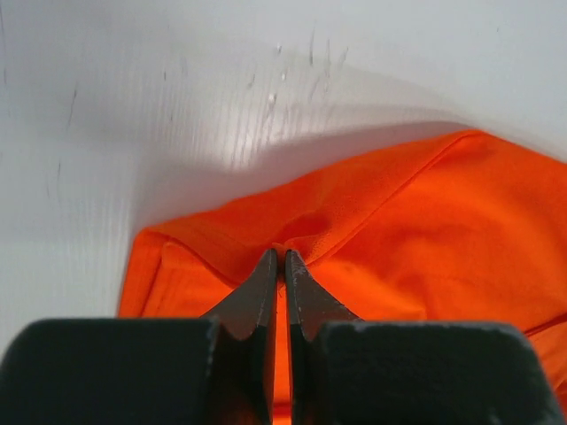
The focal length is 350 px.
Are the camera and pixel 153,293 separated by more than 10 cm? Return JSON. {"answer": true}
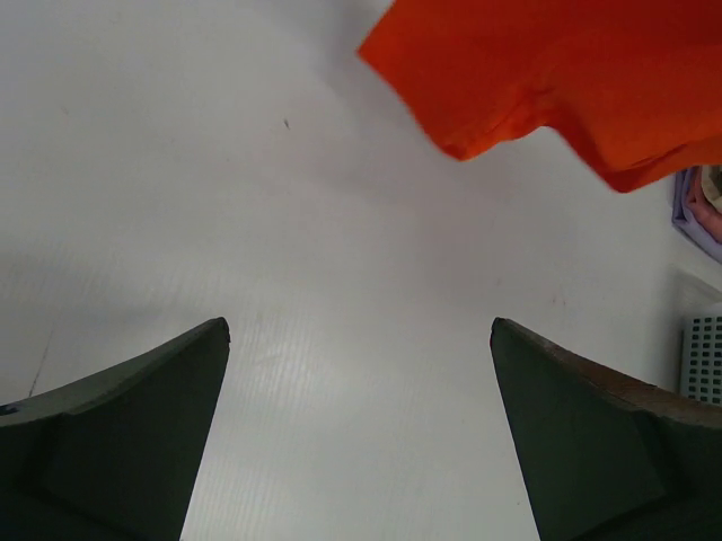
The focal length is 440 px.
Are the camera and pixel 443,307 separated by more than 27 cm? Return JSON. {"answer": true}
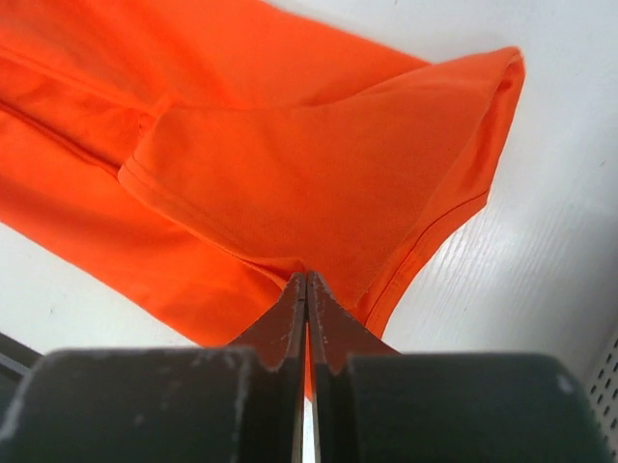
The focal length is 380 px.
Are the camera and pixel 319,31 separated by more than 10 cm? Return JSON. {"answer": true}
